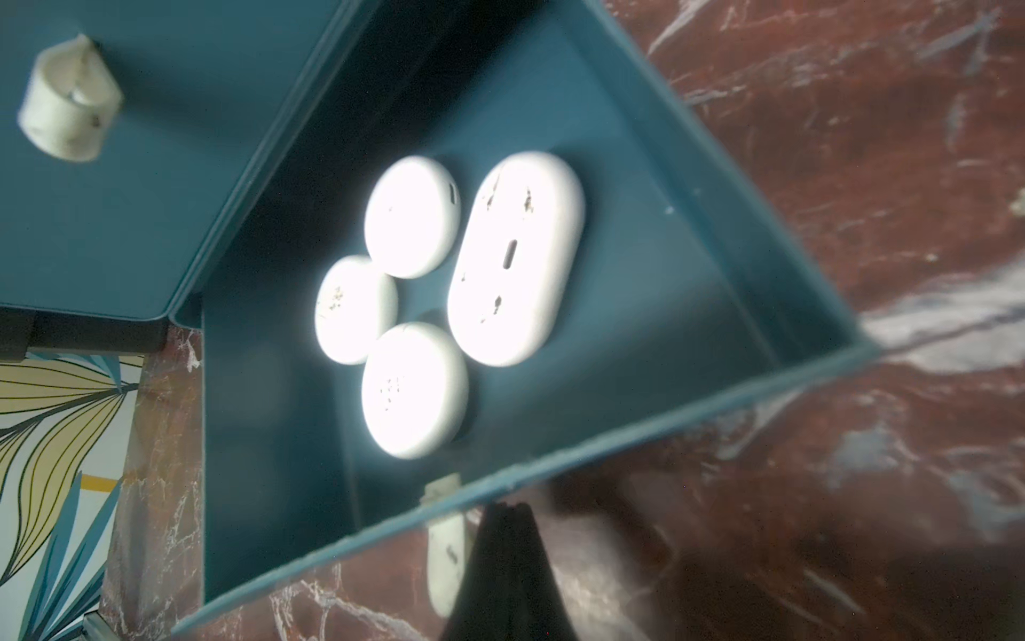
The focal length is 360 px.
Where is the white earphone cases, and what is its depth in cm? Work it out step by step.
Position in the image: (516, 258)
Edges: (462, 241), (568, 275)
Apparent span = √((568 − 462)² + (275 − 241)²) = 111 px
Actual span ≈ 3.6 cm
Depth = focal length × actual span ÷ apparent span = 360 × 3.6 ÷ 111 = 11.7 cm
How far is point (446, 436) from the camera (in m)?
0.128
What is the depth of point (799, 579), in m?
0.082
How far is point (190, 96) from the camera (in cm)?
9.0
